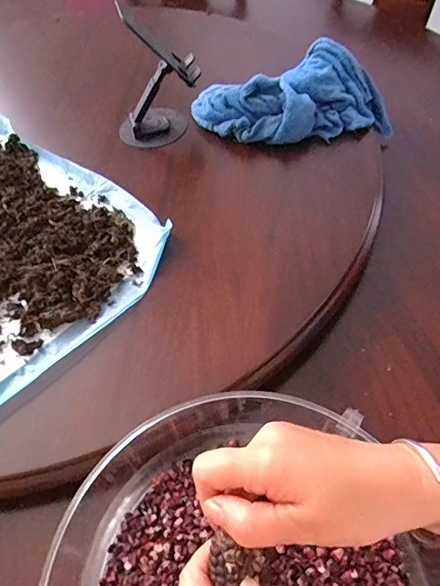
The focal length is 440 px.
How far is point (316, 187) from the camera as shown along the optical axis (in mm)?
508

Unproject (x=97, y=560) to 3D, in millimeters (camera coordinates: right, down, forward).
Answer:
(-91, 199, 330)

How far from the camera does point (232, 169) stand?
546 mm

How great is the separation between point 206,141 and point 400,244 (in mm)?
278

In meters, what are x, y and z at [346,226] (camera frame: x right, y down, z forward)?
(0.133, -0.070, 0.468)

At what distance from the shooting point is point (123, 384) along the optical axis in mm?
380

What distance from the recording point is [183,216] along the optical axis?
0.498 m

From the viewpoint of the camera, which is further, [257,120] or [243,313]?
[257,120]

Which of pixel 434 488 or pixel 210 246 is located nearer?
pixel 434 488

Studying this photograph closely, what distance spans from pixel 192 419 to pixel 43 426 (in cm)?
12.4

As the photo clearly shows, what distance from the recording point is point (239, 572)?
235 mm

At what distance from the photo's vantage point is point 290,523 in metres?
0.226

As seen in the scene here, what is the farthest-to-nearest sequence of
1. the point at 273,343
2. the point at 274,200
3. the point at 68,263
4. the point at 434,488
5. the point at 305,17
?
the point at 305,17 > the point at 274,200 > the point at 68,263 > the point at 273,343 > the point at 434,488

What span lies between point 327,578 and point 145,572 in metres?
0.127

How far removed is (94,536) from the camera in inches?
13.54

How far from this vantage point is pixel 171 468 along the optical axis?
0.363m

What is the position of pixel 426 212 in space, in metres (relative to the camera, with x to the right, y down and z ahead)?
(0.240, -0.094, 0.517)

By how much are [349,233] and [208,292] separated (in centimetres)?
16.1

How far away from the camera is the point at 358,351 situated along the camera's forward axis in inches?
16.56

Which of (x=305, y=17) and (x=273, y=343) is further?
(x=305, y=17)

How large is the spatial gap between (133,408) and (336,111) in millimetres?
433

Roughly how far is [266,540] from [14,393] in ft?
0.846

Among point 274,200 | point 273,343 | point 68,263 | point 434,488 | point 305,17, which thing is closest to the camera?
point 434,488
